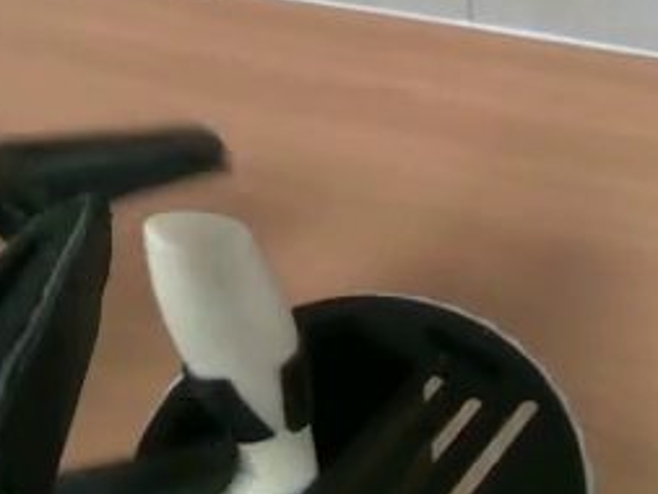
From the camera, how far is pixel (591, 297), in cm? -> Somewhere near 50 centimeters.
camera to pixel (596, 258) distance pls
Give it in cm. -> 52 centimeters, roughly.
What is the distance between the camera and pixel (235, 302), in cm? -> I'd say 24 centimeters.
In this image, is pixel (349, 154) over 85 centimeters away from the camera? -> No
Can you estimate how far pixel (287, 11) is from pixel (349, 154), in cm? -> I'd say 20 centimeters.
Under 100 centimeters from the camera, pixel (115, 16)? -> Yes
